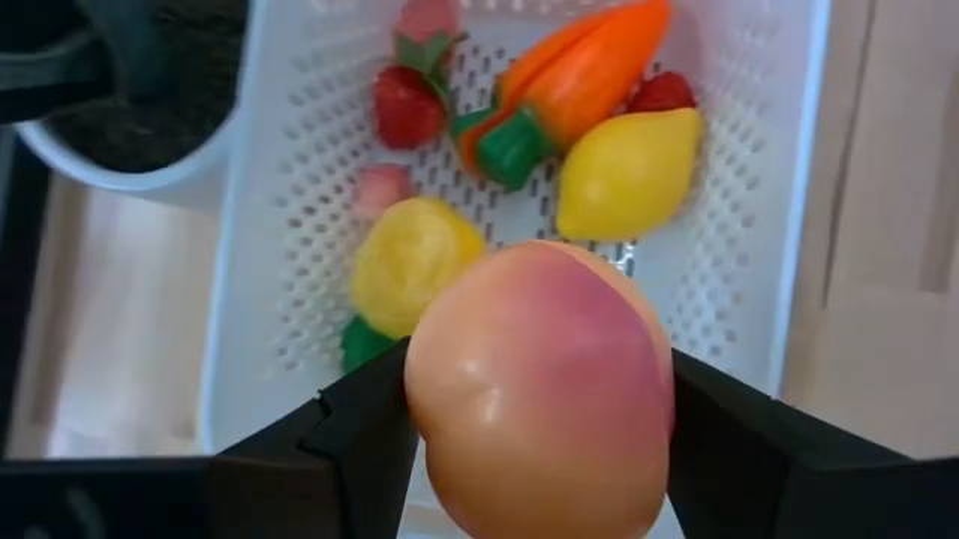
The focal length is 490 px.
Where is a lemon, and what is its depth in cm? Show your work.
Location: (421, 246)
Opposite edges: (361, 313), (453, 211)
Span in the image = √((453 − 361)² + (313 − 211)²) = 137 px
True span ≈ 5.3 cm
Distance from the camera = focal length × true span / span in the image = 490 × 5.3 / 137 = 19.0 cm
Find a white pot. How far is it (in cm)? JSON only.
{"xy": [185, 184], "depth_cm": 16.6}
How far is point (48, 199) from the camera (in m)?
0.27
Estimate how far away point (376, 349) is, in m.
0.20
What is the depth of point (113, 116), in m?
0.17
